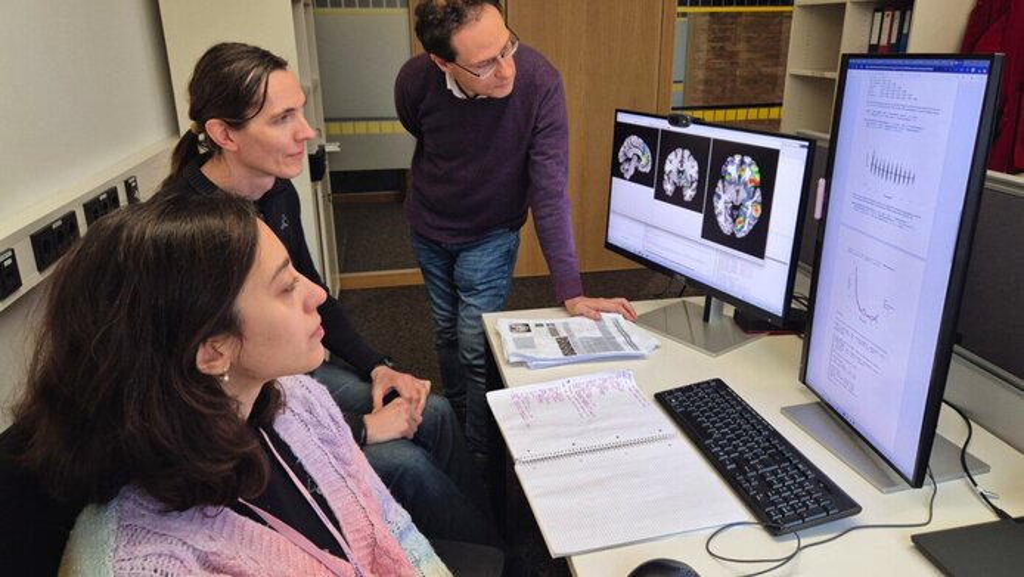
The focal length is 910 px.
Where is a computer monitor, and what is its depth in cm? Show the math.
Position in the image: (896, 247)
Endpoints: (869, 477), (919, 55)
Span in pixels = sqrt((919 - 869)**2 + (477 - 55)**2) = 425 px
Physical span ~ 55.3 cm
Distance = focal length * physical span / span in pixels = 910 * 55.3 / 425 = 118.4 cm
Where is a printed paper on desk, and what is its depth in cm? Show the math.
Position in the image: (573, 340)
Endpoints: (502, 341), (657, 340)
Span in pixels = sqrt((657 - 502)**2 + (341 - 340)**2) = 155 px
Physical span ~ 29.0 cm
Distance = focal length * physical span / span in pixels = 910 * 29.0 / 155 = 170.3 cm
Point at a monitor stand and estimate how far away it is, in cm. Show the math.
Position in the image: (868, 456)
Endpoints: (782, 412), (987, 471)
Span in pixels = sqrt((987 - 782)**2 + (471 - 412)**2) = 213 px
Physical span ~ 30.9 cm
Distance = focal length * physical span / span in pixels = 910 * 30.9 / 213 = 132.0 cm
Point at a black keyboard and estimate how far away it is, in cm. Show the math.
Position in the image: (756, 458)
Endpoints: (672, 388), (828, 521)
Span in pixels = sqrt((828 - 672)**2 + (521 - 388)**2) = 205 px
Physical span ~ 28.9 cm
Distance = focal length * physical span / span in pixels = 910 * 28.9 / 205 = 128.3 cm
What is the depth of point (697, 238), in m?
1.688
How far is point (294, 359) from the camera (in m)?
1.147
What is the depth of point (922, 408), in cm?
114.4
